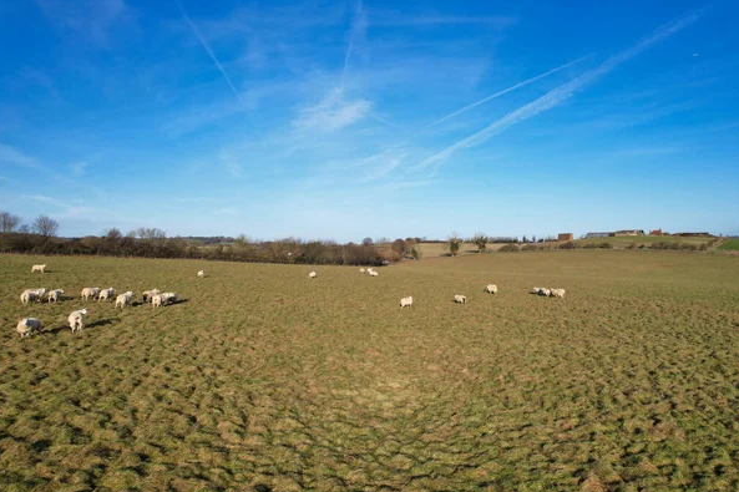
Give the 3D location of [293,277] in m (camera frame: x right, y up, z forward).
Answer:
(-8.84, -3.69, 41.41)

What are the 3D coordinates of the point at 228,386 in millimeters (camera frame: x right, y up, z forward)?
(-4406, -4422, 11125)

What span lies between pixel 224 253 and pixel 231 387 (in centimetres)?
7285

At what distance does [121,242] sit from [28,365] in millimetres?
68189

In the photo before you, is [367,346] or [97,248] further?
[97,248]

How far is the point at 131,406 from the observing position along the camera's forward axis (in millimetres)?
9185

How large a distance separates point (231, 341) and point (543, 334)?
15.0 metres

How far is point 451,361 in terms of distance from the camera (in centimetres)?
1426

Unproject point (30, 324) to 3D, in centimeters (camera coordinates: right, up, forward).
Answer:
(-1294, -302, 1357)

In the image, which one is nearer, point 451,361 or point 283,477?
point 283,477

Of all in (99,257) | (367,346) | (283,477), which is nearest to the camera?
(283,477)

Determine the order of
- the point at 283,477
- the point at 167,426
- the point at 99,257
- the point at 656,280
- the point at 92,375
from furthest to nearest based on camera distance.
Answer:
the point at 99,257 → the point at 656,280 → the point at 92,375 → the point at 167,426 → the point at 283,477

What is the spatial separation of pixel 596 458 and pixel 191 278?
34.0 metres

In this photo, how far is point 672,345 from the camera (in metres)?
15.8

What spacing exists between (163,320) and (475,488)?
645 inches

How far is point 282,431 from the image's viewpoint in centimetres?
886

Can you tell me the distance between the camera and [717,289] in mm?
34456

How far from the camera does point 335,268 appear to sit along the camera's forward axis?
63913mm

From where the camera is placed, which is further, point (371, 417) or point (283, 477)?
point (371, 417)

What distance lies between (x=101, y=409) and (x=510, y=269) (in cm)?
6762

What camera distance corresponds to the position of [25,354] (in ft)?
38.9

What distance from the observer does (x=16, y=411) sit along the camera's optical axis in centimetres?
835

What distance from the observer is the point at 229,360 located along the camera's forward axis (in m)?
13.3
